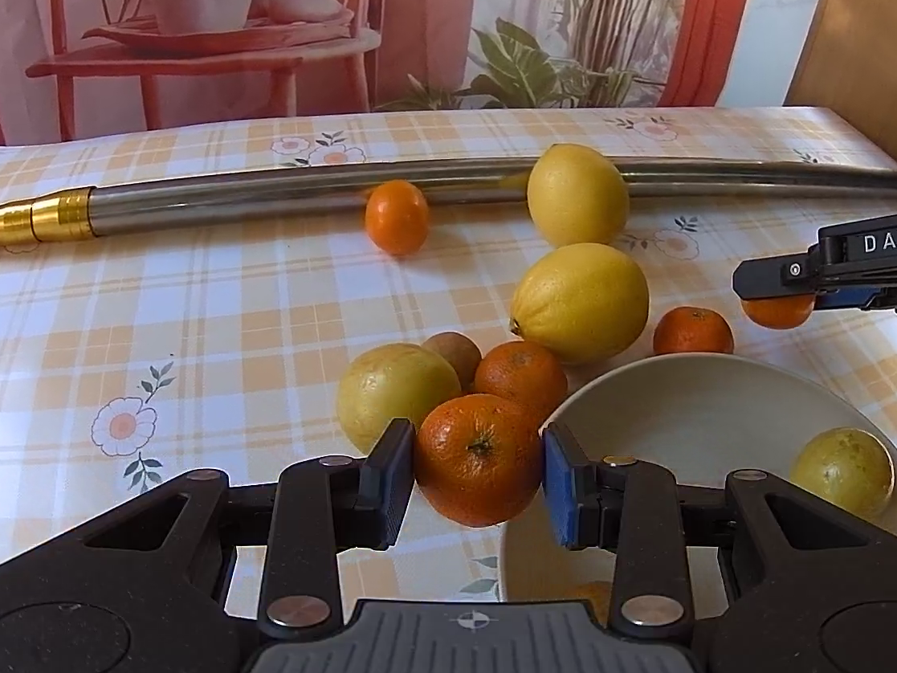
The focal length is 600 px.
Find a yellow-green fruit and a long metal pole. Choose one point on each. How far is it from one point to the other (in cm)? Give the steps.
Yellow-green fruit: at (581, 301), depth ≈ 24.8 cm
Long metal pole: at (77, 214), depth ≈ 28.7 cm
Gap in the image plane ≈ 27.5 cm
Depth gap = 28.7 − 24.8 = 3.9 cm
Straight-line distance = √(gap in the image plane² + depth gap²) = √(27.5² + 3.9²) = 27.8 cm
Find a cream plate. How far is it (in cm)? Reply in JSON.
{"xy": [707, 417], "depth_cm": 25.2}
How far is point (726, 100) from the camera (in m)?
0.819
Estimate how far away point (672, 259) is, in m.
0.351
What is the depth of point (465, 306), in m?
0.301
